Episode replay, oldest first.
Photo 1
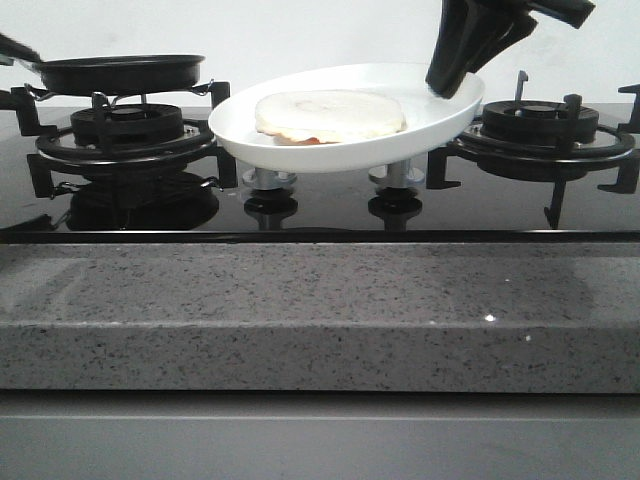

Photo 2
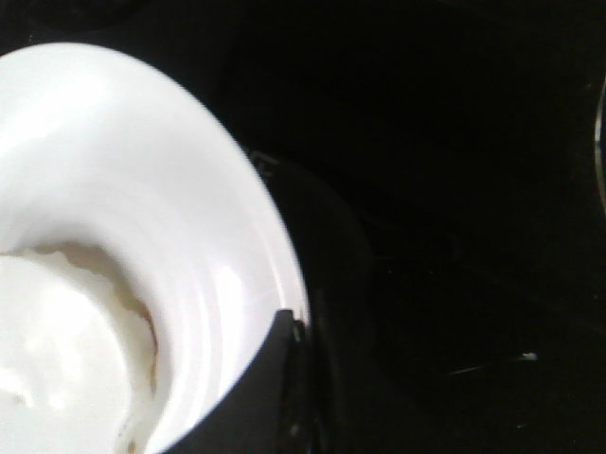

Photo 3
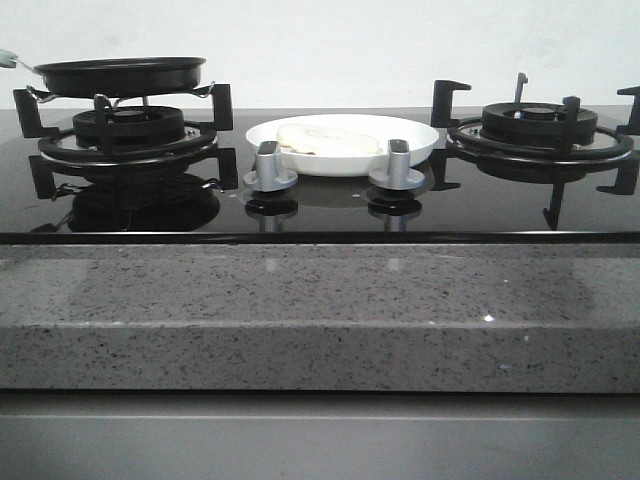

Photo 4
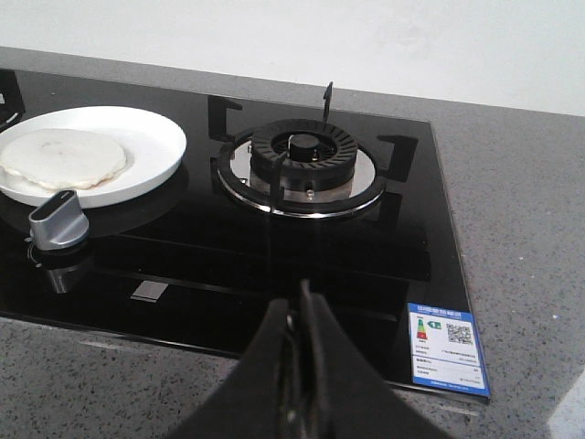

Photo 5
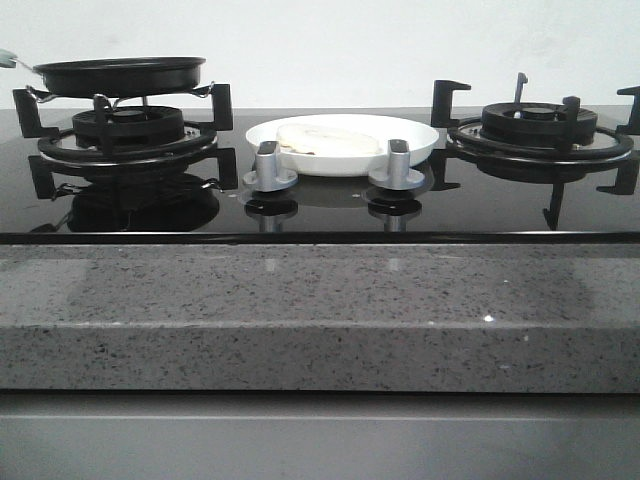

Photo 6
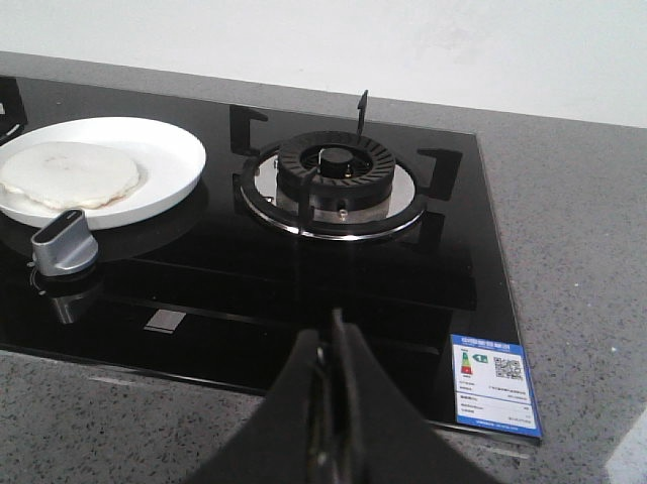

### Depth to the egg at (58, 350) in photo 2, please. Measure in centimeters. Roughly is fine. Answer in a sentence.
The scene depth at the egg at (58, 350) in photo 2 is 14 centimetres.

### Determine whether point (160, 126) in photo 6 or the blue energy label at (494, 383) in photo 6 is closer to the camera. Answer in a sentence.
Of point (160, 126) in photo 6 and the blue energy label at (494, 383) in photo 6, the camera is closer to the blue energy label at (494, 383) in photo 6.

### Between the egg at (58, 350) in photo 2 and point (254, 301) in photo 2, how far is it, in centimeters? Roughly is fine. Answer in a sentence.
Point (254, 301) in photo 2 and the egg at (58, 350) in photo 2 sit about 6 centimetres from each other.

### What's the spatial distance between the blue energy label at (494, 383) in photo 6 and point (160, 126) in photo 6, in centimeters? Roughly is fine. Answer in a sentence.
The vector from the blue energy label at (494, 383) in photo 6 to point (160, 126) in photo 6 has a length of 40 centimetres.

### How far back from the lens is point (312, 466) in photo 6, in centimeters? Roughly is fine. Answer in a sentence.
From where the picture was taken, point (312, 466) in photo 6 is about 7 centimetres away.

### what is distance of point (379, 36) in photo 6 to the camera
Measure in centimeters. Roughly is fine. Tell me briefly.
The scene depth at point (379, 36) in photo 6 is 66 centimetres.

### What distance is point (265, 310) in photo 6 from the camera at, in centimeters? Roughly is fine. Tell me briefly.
The depth of point (265, 310) in photo 6 is 34 centimetres.

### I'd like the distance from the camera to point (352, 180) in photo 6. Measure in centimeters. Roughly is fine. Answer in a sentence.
Judging by eye, point (352, 180) in photo 6 is 44 centimetres from the camera.

